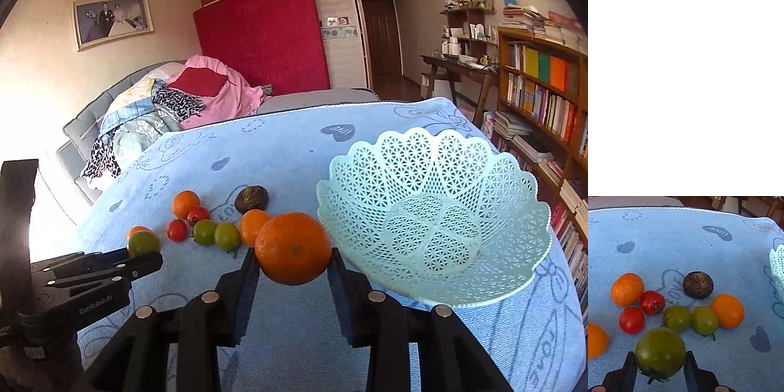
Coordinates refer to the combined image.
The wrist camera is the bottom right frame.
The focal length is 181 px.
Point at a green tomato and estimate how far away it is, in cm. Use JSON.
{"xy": [660, 353], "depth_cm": 10.3}
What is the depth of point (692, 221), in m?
0.40
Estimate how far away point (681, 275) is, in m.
0.26
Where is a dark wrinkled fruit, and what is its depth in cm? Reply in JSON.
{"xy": [698, 284], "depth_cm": 21.8}
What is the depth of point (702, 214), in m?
0.45
